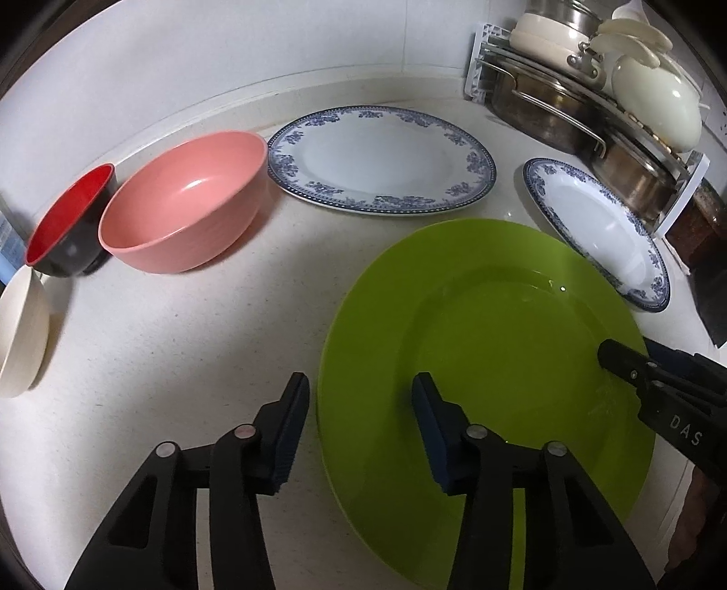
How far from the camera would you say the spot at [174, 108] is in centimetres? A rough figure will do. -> 20 centimeters
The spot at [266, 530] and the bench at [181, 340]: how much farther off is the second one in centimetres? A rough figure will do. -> 5 centimeters
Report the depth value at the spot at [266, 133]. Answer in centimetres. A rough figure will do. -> 26 centimeters
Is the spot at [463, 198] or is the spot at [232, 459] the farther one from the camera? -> the spot at [463, 198]
